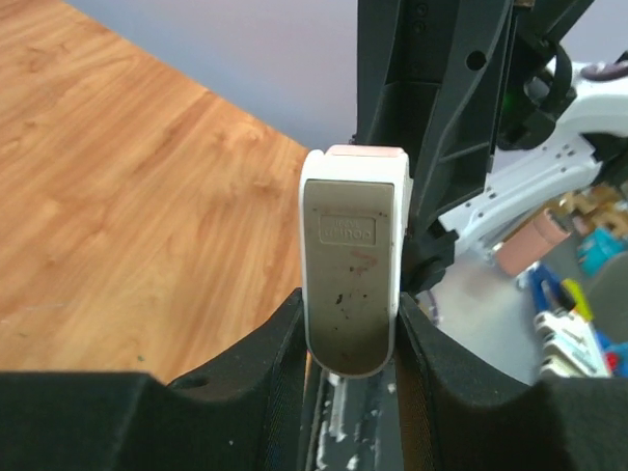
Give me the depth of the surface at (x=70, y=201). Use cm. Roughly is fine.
46
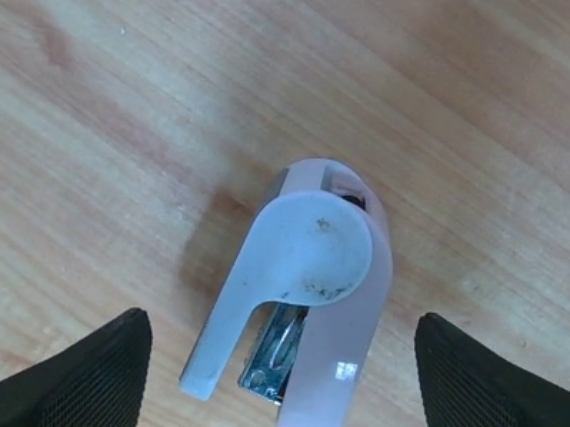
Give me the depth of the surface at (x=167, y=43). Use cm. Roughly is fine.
15
